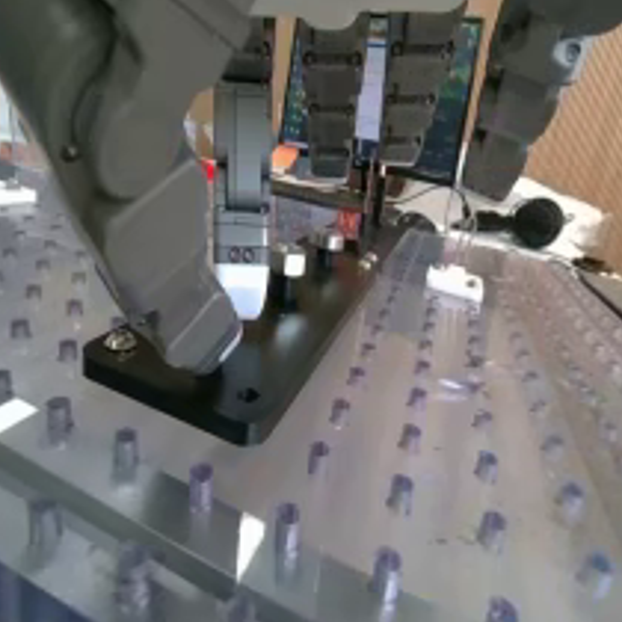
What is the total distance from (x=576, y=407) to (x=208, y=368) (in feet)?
0.502

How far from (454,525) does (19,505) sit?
10.5cm

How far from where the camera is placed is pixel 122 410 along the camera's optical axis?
0.123 metres

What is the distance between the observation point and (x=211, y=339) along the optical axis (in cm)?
11.7

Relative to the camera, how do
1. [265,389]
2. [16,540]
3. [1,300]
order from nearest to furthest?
[16,540], [265,389], [1,300]

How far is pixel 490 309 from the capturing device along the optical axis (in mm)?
270

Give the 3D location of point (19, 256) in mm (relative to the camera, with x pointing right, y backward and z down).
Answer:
(-157, -217, -22)

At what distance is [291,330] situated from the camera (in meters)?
0.173

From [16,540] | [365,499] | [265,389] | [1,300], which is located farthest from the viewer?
[1,300]

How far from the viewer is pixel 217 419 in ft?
0.387

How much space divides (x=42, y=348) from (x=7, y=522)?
0.071 meters

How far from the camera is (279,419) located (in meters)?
0.130

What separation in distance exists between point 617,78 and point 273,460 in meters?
2.797

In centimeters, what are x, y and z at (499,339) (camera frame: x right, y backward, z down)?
(10.5, -22.5, 1.2)

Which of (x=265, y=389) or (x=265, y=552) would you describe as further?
(x=265, y=389)

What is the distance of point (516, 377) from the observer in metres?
0.187

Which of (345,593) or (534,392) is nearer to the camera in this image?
(345,593)

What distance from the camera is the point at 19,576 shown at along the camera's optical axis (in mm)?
78

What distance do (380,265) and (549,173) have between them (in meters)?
2.491

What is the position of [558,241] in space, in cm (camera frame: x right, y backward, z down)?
(65.3, -106.1, -13.9)

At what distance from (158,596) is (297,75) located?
1.294 metres

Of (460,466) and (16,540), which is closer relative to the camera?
(16,540)

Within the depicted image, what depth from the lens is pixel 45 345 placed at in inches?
5.81
